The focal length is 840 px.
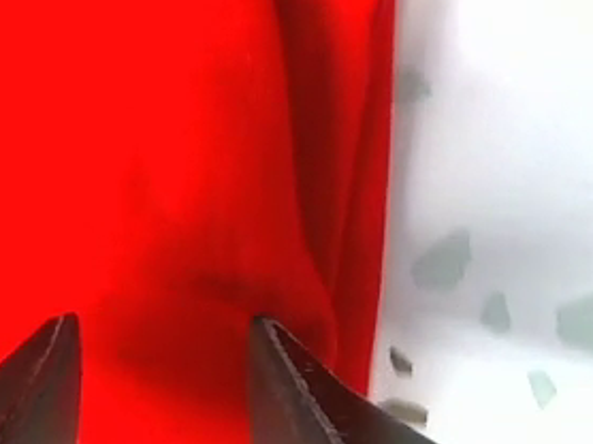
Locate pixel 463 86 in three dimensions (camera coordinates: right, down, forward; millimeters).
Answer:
(26, -22, 140)

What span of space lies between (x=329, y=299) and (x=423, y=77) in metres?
0.041

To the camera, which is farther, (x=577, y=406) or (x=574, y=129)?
(x=577, y=406)

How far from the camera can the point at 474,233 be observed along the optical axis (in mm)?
151

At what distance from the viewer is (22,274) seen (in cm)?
17.7

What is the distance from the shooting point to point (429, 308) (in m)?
0.160

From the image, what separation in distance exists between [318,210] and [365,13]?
3.4 cm

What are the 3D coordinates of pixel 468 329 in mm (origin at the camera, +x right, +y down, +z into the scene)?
(31, 20, 160)

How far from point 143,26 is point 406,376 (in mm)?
84

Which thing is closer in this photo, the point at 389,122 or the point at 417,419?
the point at 389,122

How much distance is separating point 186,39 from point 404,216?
0.163ft

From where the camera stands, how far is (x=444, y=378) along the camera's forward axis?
0.166 m

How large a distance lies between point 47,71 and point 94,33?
1.4 centimetres

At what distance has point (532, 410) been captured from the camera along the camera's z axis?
0.163m

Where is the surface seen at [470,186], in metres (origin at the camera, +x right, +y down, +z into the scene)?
(0.029, -0.006, 0.147)

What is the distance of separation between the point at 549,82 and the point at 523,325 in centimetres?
4.5

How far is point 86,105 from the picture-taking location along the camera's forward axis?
0.152 m

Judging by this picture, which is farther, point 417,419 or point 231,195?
point 417,419

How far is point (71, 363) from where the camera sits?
0.423ft

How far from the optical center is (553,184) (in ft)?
0.468

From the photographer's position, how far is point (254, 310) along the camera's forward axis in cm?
15.5
